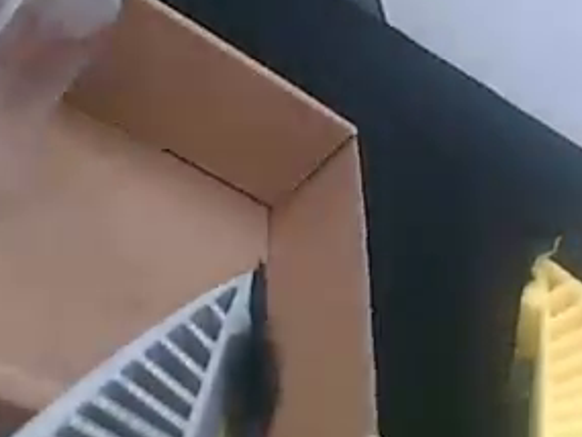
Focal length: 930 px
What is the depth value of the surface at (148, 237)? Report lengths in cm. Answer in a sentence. From where the picture was taken, the surface at (148, 237) is about 32.4 centimeters away.
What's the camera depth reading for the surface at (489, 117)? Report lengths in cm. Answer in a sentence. The distance from the camera to the surface at (489, 117) is 55.7 centimeters.
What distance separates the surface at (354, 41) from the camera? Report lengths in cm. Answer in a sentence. Looking through the camera, the surface at (354, 41) is about 50.1 centimeters away.
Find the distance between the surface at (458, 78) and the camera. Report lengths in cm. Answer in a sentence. In camera coordinates, the surface at (458, 78) has a depth of 56.0 centimeters.
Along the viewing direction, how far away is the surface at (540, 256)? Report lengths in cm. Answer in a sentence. The camera is separated from the surface at (540, 256) by 49.2 centimeters.
